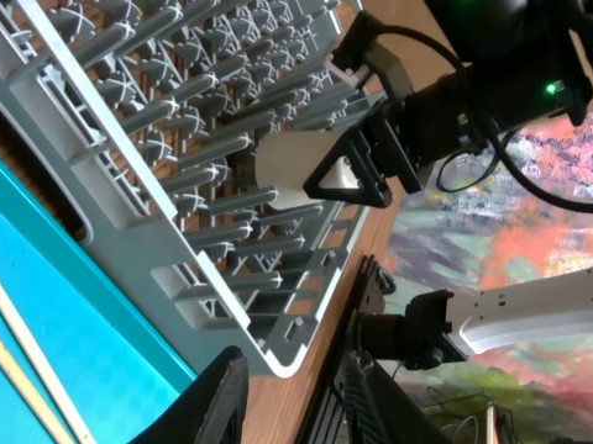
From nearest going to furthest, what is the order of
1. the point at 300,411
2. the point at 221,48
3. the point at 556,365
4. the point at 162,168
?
the point at 162,168 → the point at 221,48 → the point at 300,411 → the point at 556,365

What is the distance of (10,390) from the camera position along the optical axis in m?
0.242

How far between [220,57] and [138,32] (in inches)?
5.60

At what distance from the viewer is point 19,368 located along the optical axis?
0.805ft

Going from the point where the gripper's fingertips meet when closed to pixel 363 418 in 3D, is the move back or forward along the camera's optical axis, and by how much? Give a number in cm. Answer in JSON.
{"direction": "back", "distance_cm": 2.1}

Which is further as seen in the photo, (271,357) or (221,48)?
(221,48)

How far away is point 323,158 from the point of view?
13.93 inches

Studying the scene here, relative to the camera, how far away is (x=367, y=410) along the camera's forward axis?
71 millimetres

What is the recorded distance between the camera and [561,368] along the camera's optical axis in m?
1.141

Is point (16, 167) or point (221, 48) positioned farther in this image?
point (221, 48)

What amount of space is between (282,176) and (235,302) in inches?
5.53

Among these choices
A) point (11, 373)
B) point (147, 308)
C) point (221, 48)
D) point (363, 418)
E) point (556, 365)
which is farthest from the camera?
point (556, 365)

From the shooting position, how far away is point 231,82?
0.442 metres

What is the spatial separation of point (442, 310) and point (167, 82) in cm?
39.8

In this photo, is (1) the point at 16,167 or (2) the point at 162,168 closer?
(1) the point at 16,167

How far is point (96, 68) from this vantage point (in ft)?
1.045

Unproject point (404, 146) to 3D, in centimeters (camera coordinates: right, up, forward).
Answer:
(8.0, 5.6, 29.7)

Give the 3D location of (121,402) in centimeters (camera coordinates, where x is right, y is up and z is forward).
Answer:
(-13.1, -13.6, 29.9)

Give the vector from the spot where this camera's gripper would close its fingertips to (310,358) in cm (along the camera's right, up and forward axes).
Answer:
(1.8, -13.9, 41.3)

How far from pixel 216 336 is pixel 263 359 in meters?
0.039

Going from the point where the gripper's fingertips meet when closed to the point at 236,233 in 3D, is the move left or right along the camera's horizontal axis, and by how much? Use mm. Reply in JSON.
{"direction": "left", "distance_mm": 46}

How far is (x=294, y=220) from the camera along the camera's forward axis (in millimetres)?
472

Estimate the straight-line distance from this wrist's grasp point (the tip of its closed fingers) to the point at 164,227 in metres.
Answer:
0.175

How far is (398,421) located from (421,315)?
0.468 meters

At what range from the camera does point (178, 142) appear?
1.233 feet

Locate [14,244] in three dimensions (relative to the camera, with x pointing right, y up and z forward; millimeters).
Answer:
(-182, -15, 257)
